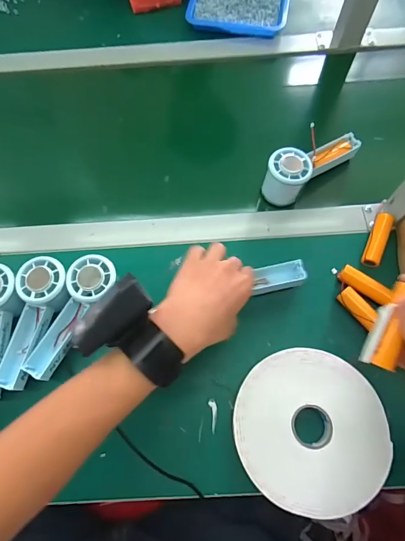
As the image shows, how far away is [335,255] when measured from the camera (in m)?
0.50

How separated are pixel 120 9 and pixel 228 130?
0.48 meters

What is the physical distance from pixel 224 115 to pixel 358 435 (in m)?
0.94

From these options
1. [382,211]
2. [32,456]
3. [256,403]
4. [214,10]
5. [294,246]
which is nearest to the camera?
[32,456]

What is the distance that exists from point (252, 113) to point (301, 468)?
927mm

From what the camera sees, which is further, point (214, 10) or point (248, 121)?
point (248, 121)

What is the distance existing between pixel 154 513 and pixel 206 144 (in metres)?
0.97

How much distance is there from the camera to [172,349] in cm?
28.7

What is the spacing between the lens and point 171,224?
49.3 cm

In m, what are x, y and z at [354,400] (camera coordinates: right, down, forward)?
(0.167, 0.143, 0.391)

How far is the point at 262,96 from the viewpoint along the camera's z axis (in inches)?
38.68

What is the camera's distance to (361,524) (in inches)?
39.49

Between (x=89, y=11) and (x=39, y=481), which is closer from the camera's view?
(x=39, y=481)

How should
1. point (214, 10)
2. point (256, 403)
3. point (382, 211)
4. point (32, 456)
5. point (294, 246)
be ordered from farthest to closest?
1. point (214, 10)
2. point (294, 246)
3. point (382, 211)
4. point (256, 403)
5. point (32, 456)

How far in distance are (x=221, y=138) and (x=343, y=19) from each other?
547 mm

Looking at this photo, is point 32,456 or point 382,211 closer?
point 32,456

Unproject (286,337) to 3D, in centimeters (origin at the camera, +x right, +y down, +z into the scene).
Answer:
(10.3, 8.2, 43.5)

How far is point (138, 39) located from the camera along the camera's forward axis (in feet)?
2.04

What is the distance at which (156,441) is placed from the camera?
39.7cm

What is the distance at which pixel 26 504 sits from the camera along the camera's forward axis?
254 millimetres

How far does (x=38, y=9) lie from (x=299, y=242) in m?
0.67

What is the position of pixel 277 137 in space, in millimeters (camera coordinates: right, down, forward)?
(218, -386, 1014)

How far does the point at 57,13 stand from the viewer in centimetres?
65.9
